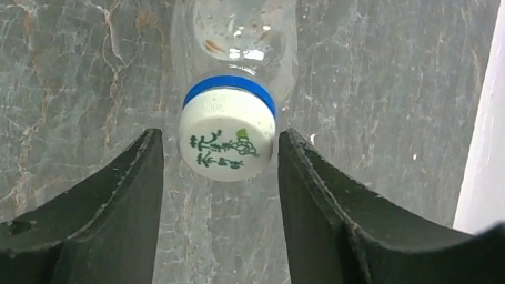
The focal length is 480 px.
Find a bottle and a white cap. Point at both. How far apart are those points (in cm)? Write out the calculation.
Bottle: pixel (235, 68), depth ≈ 16.2 cm
White cap: pixel (225, 122), depth ≈ 14.2 cm
Difference in the image plane ≈ 1.7 cm
Depth difference = 16.2 - 14.2 = 2.0 cm
Distance = sqrt(difference in the image plane^2 + depth difference^2) = sqrt(1.7^2 + 2.0^2) = 2.6 cm
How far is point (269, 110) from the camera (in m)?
0.151
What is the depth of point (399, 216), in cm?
8.0
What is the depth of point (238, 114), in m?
0.142
